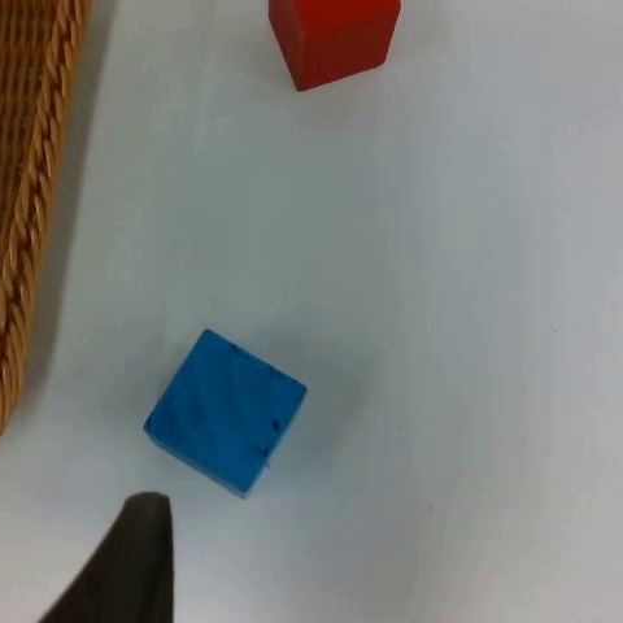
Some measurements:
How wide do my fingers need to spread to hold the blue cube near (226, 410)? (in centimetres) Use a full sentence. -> A grasp on the blue cube near (226, 410) requires a jaw opening of about 5.0 cm.
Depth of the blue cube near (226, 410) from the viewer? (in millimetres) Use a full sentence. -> From where the picture was taken, the blue cube near (226, 410) is about 318 mm away.
